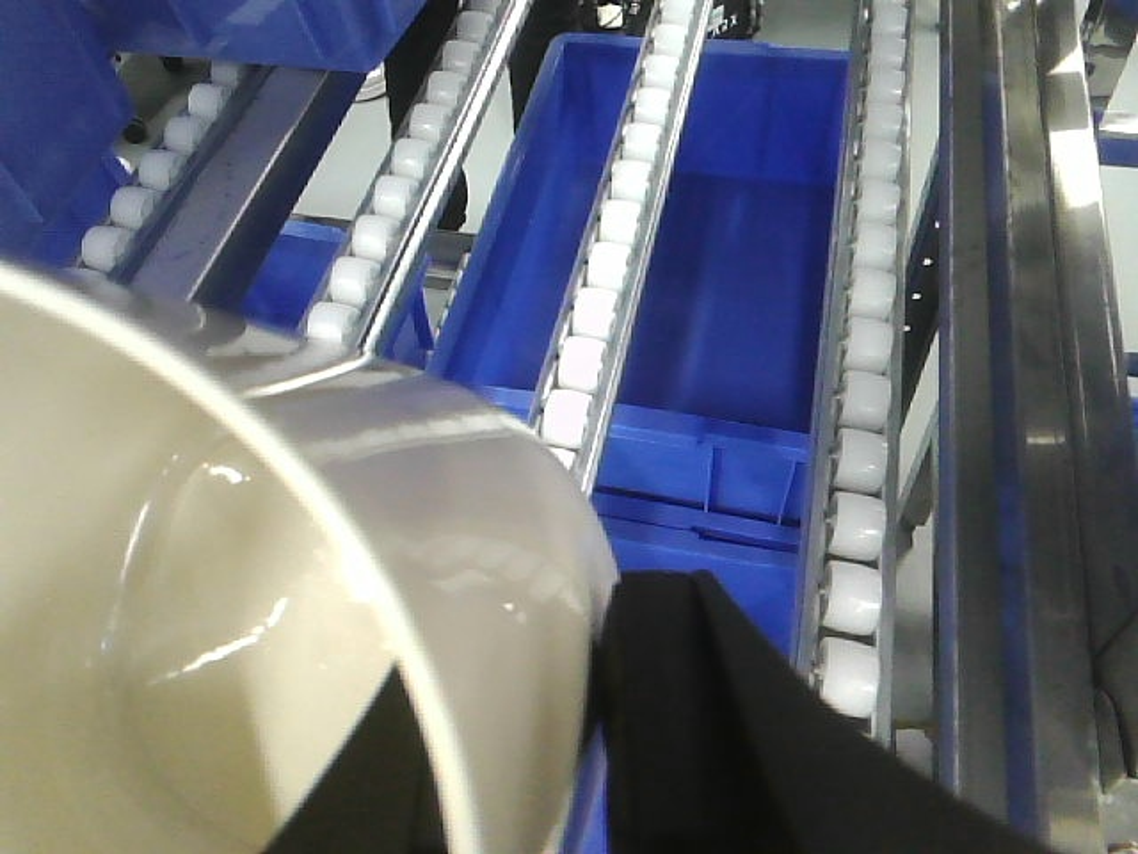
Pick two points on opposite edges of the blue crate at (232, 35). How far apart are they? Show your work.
Actual span ≈ 17.1 cm
Edges: (104, 35), (399, 35)
Apparent span = 399 − 104 = 295 px
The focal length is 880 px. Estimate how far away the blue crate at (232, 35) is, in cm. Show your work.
Distance = focal length × actual span / apparent span = 880 × 17.1 / 295 = 51.0 cm
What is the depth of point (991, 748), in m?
0.345
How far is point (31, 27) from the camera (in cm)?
51.0
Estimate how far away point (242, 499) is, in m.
0.154
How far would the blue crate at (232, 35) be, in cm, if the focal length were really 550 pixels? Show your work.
Distance = focal length × actual span / apparent span = 550 × 17.1 / 295 = 31.9 cm
